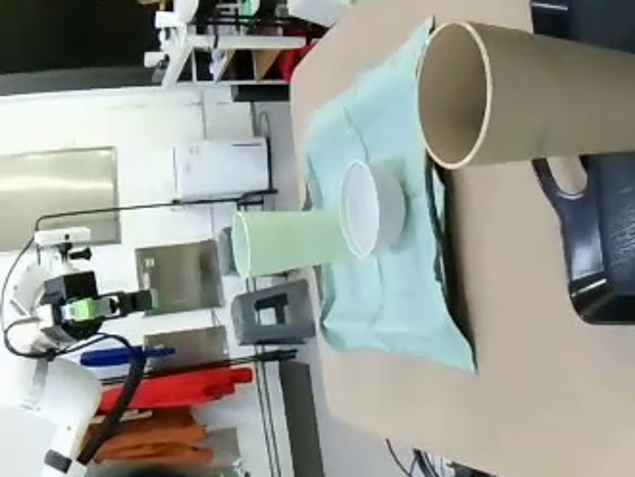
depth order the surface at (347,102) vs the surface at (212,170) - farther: the surface at (212,170)
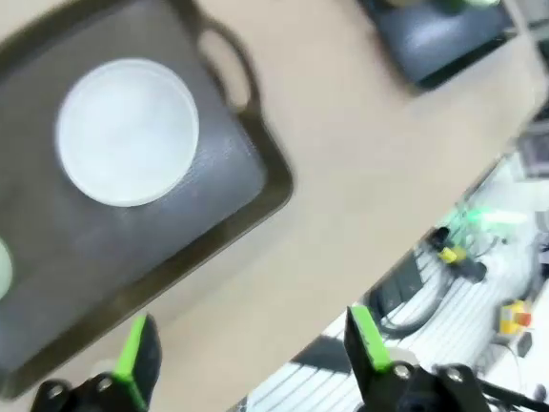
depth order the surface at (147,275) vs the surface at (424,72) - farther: the surface at (424,72)
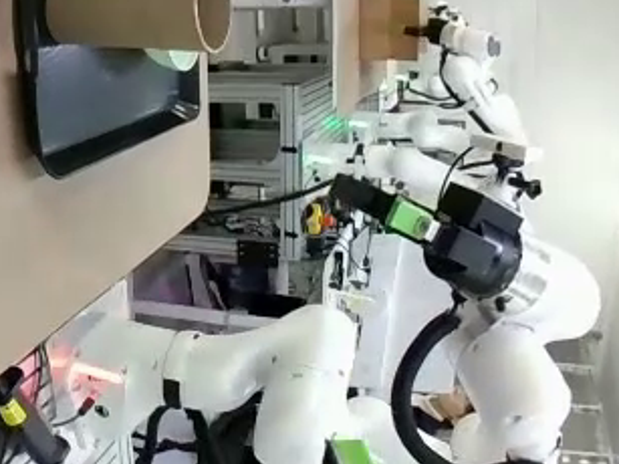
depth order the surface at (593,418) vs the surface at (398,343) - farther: the surface at (593,418)
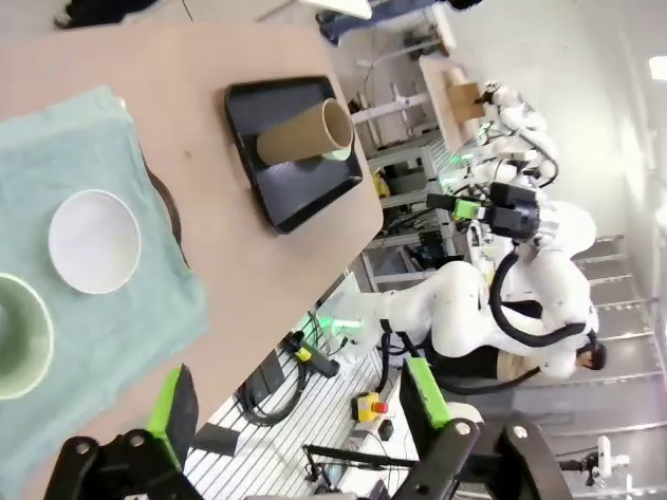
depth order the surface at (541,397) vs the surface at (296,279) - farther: the surface at (541,397)
